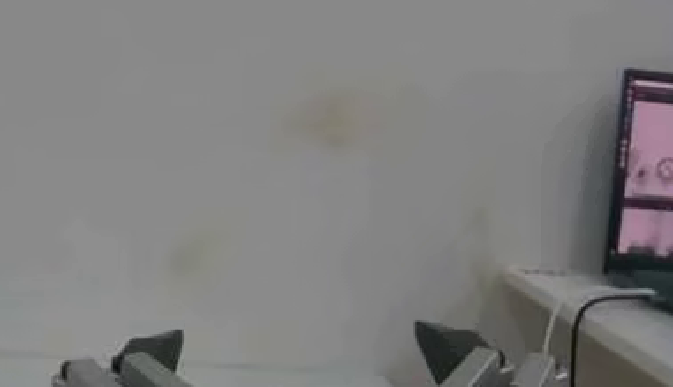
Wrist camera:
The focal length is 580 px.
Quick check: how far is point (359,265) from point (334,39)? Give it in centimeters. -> 27.3cm
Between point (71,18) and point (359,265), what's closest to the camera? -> point (71,18)
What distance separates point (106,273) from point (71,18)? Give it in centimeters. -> 29.6cm
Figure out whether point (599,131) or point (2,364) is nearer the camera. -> point (2,364)
